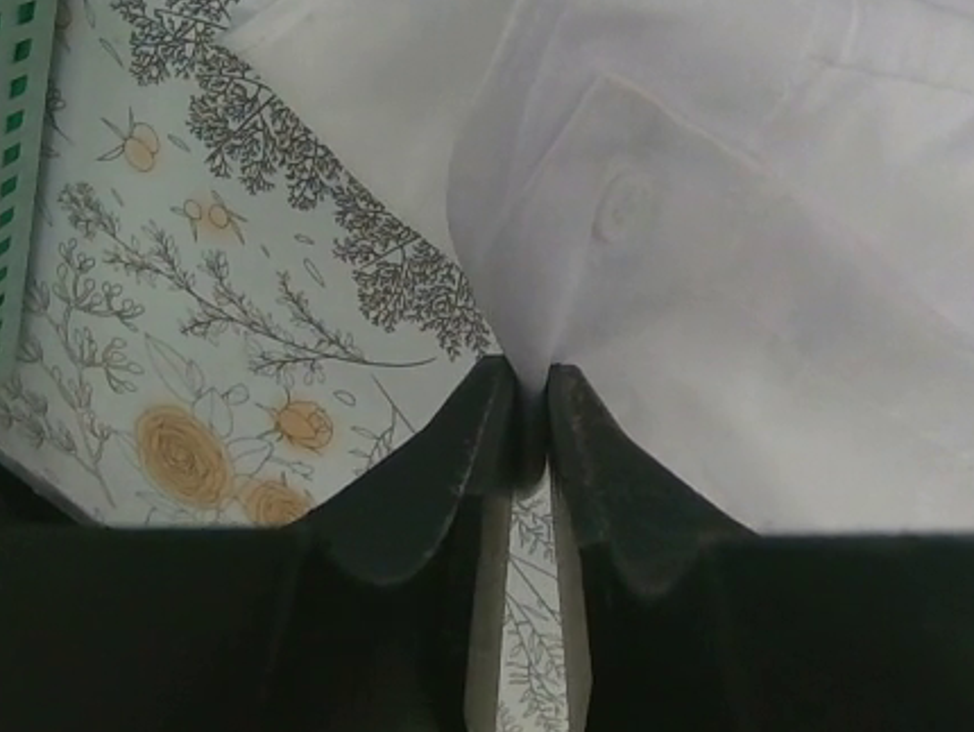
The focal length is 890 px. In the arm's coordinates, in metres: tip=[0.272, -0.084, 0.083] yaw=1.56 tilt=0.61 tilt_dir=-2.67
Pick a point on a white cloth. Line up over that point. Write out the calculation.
White cloth: at (814, 75)
Going straight down, the gripper lands at: (619, 262)
Offset right in the image ≈ 0.040 m
Offset up in the image ≈ 0.043 m
Image right, in the arm's axes = (cos(yaw), sin(yaw)) = (cos(1.56), sin(1.56)) = (0.011, 1.000)
Image up, in the arm's axes = (-sin(yaw), cos(yaw)) = (-1.000, 0.011)
Move = offset right * image right + offset up * image up = 0.040 * (0.011, 1.000) + 0.043 * (-1.000, 0.011) = (-0.043, 0.040) m
Goal = tip + move = (0.272, -0.084) + (-0.043, 0.040) = (0.229, -0.044) m
Length of the move = sqrt((-0.043)^2 + 0.040^2) = 0.059 m
Lined up to begin with (within 0.02 m)? 0.059 >= 0.02, so no
